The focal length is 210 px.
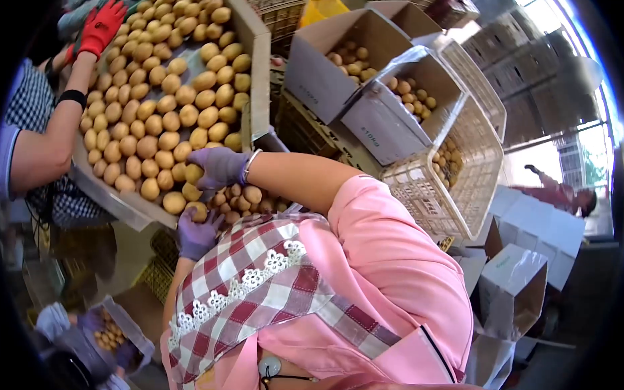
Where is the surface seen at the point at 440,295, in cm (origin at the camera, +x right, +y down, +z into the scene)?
(10.7, 8.4, 13.4)

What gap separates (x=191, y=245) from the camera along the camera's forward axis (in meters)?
0.341

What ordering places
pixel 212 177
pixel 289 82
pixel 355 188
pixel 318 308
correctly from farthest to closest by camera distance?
pixel 289 82 > pixel 212 177 > pixel 355 188 > pixel 318 308

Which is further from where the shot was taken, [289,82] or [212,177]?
[289,82]

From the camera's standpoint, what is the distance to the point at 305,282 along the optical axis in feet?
0.611

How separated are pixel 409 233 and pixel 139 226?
46.3cm

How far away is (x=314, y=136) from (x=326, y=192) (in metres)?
0.586

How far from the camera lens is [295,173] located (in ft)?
1.002

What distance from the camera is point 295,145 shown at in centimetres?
109.3

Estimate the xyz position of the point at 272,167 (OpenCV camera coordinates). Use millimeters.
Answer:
(-62, -42, 313)

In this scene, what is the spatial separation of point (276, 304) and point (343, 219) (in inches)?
5.18

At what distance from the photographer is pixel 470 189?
73.4cm

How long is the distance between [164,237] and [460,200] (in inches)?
56.00

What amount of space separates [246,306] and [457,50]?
55.48 inches

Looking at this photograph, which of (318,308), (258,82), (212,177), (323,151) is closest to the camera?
(318,308)

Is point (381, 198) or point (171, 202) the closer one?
point (381, 198)

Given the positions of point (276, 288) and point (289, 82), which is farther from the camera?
point (289, 82)

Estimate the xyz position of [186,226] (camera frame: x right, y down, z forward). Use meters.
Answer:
(-0.254, 0.065, 0.361)

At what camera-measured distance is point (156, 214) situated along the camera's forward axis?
0.344m

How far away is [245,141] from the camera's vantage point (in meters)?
0.406

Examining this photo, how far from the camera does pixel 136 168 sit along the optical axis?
0.347m

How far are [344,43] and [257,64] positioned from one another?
56.6cm

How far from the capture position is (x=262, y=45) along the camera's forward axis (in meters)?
0.364
